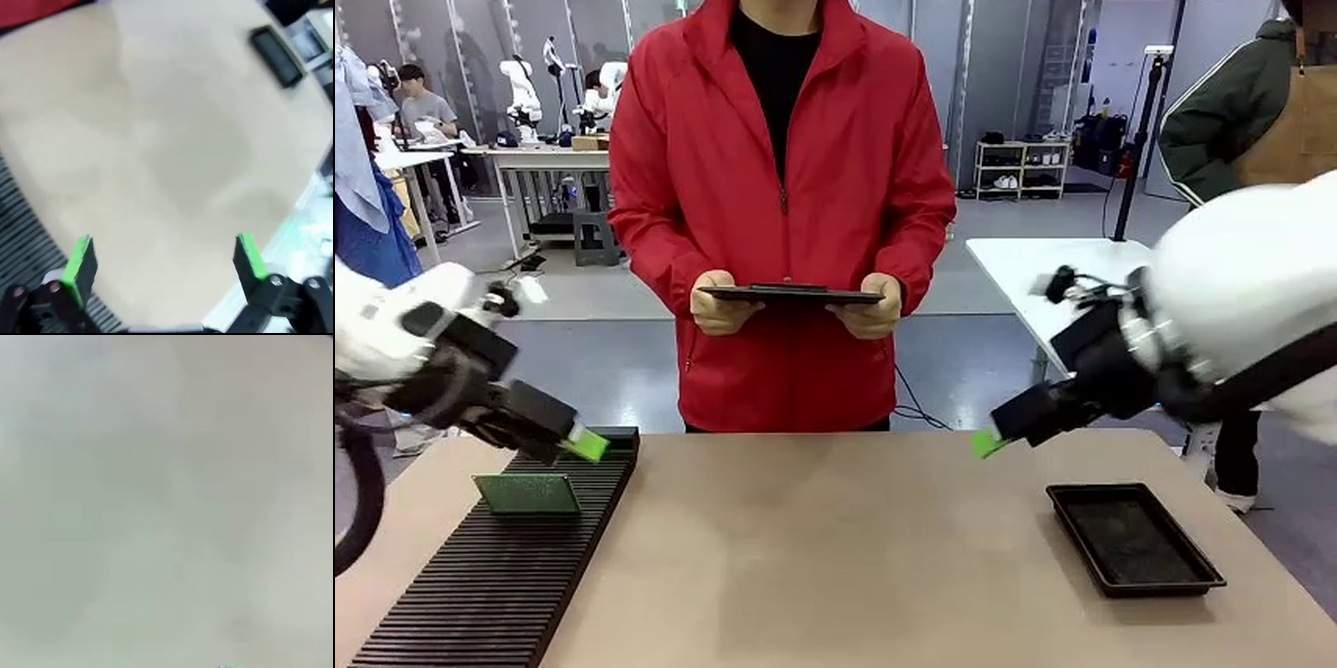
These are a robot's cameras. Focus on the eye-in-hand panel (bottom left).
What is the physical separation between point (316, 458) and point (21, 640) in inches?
11.88

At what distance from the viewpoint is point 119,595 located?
0.363m

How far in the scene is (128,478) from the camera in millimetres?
400

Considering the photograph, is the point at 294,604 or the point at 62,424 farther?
the point at 62,424

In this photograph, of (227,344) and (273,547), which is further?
(227,344)

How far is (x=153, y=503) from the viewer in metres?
0.389

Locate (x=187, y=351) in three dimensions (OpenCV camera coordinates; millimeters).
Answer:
(25, -151, 445)

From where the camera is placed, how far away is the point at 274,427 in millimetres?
406

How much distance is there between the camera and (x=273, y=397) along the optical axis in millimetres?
418

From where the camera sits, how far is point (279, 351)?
1.432ft

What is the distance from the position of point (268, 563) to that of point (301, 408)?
0.152 metres

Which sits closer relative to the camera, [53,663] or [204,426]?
[53,663]

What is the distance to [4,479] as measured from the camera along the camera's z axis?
0.411 metres

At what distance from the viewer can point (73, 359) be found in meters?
0.454

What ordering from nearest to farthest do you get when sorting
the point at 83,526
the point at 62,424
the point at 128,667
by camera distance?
1. the point at 128,667
2. the point at 83,526
3. the point at 62,424

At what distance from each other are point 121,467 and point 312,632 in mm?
214

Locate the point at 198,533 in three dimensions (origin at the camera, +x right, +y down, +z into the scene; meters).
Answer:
(0.027, 0.026, 0.376)

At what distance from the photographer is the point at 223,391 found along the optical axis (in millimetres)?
424

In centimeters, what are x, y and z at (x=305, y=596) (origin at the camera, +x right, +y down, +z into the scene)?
(11.4, 7.3, 35.0)

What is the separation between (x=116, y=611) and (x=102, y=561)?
0.146 ft

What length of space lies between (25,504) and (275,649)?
0.824 feet

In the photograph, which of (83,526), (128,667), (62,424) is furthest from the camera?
(62,424)

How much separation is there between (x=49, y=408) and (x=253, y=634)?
284 millimetres
